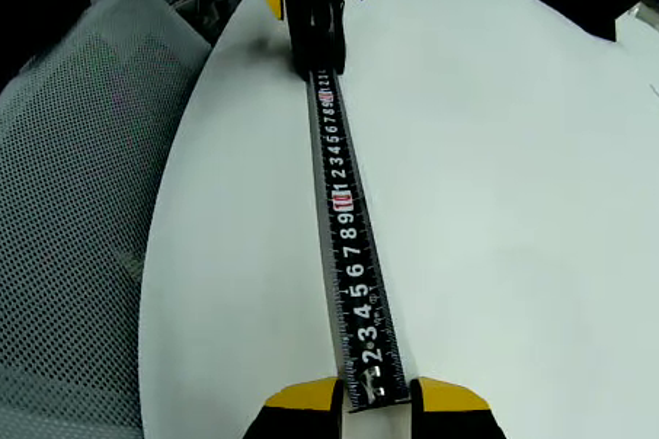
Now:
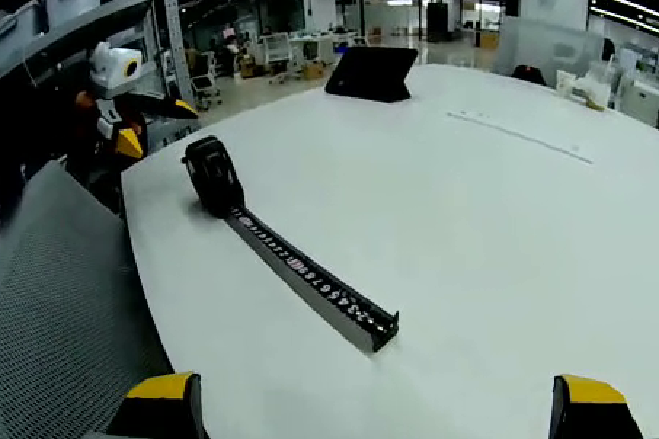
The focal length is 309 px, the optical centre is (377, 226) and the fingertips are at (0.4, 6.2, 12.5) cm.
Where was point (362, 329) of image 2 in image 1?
[353, 358]
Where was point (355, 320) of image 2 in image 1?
[352, 336]
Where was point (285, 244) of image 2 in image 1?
[350, 160]
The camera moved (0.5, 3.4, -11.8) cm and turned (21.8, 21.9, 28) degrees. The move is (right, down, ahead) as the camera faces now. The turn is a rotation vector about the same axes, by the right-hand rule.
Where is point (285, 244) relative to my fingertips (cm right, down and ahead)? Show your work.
Same point in image 1: (350, 160)
Lens distortion: small
Corrected for the turn = (350, 160) rotated by (-21.8, -21.9, -28) degrees = (221, 330)
Parallax in y = 330 - 244 = 86 px
Pixels from centre = 330 - 226 = 104 px
Depth = (focal length * move down - pixels from centre * move ahead) / parallax = (309 * 3.4 - 104 * (-11.8)) / 86 = (1050.6 - (-1227.2)) / 86 = 2277.8 / 86 = 26.5 cm
Right of the camera ≈ -8.1 cm
Down from the camera ≈ 1.6 cm
From the fingertips = (right, down, depth) - fingertips = (-8.1, 1.6, 26.5) - (0.4, 6.2, 12.5) = (-8.5, -4.6, 14.0) cm
If I closed now, would that point be between the fingertips? no
